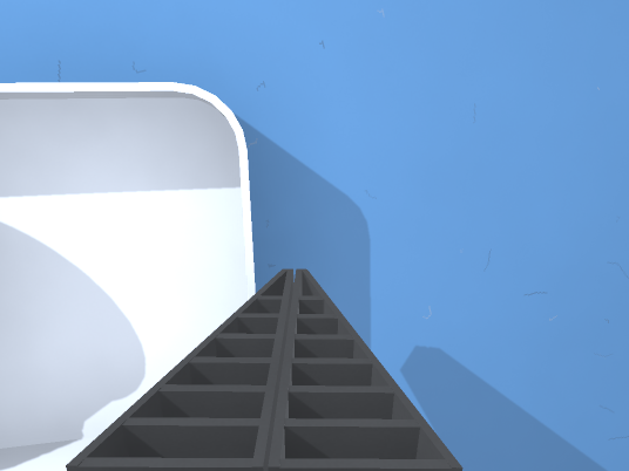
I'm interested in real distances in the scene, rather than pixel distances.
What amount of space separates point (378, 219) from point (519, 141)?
0.067 meters

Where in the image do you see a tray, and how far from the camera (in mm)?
(87, 263), 190 mm

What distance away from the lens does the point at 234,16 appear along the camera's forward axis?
185 mm

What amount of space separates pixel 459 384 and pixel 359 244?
0.265 feet

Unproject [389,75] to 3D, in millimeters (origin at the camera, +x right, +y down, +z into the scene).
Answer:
(29, -61, 197)

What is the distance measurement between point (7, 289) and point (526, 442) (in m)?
0.229

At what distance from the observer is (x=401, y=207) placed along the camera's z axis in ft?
0.680

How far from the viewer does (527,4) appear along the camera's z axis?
0.199m

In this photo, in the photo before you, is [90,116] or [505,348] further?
[505,348]

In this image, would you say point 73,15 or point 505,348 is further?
point 505,348

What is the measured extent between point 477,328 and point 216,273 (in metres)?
0.114

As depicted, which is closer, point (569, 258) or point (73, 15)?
point (73, 15)

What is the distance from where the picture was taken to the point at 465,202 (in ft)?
0.692

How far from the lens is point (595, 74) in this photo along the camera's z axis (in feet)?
0.686

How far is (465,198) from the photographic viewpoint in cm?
21.1

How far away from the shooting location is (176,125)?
0.186 m

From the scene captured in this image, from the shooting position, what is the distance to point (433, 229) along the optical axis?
21.1 cm

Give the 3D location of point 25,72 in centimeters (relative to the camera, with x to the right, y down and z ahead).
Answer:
(-9.7, -5.5, 17.9)
